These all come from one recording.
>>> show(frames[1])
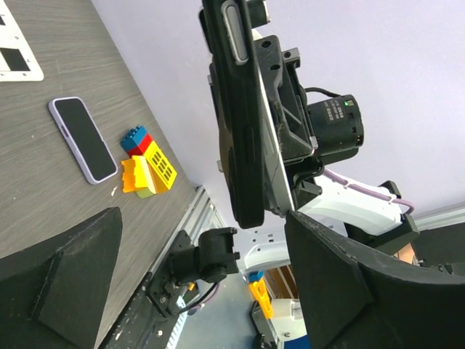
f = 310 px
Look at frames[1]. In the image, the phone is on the left.
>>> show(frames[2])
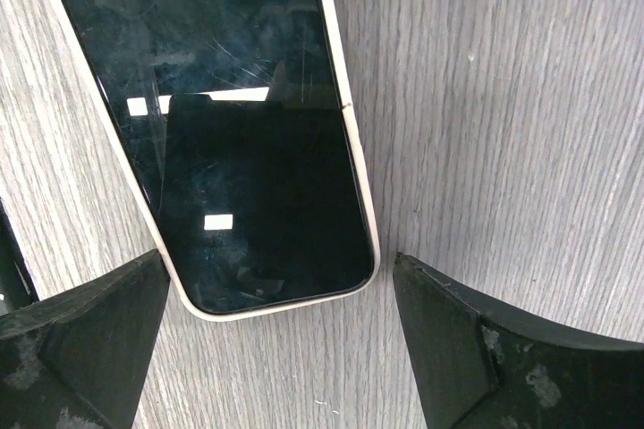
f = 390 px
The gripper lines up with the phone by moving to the left.
